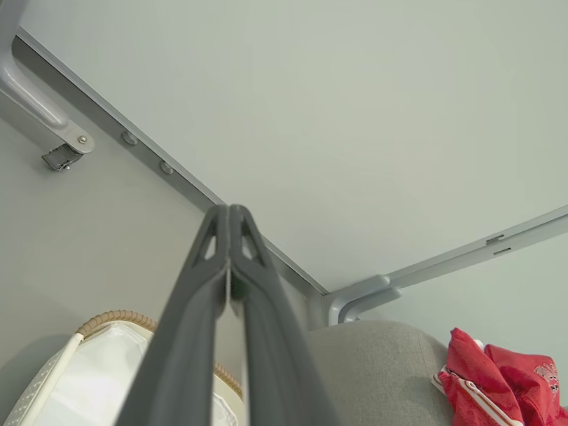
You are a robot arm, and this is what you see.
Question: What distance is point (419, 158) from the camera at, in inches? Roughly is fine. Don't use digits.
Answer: twenty-nine inches

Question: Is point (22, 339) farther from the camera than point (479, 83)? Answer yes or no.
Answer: no

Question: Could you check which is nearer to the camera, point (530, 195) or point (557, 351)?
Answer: point (530, 195)

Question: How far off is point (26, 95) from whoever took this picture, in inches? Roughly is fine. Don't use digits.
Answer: nineteen inches

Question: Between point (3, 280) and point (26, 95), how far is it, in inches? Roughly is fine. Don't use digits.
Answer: twelve inches

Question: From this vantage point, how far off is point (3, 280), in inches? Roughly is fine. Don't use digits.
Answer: seventeen inches

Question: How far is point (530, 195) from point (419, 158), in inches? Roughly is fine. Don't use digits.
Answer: ten inches

